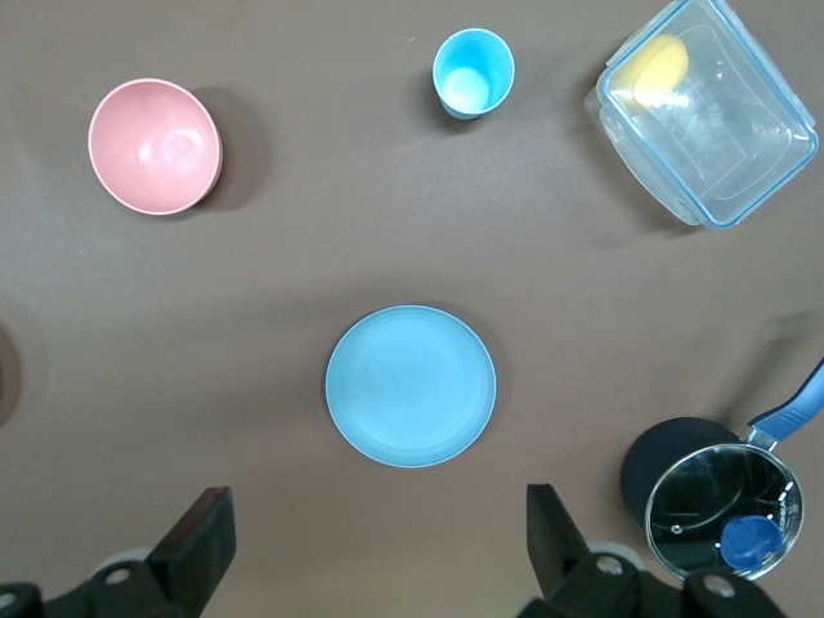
Compute the depth of the light blue plate at (x=410, y=376) in camera coordinates. Use inches.
Answer:
24
Please check if the fingers are aligned to the light blue plate at (x=410, y=376) within 1 inch. Reply YES or NO.
Answer:
NO
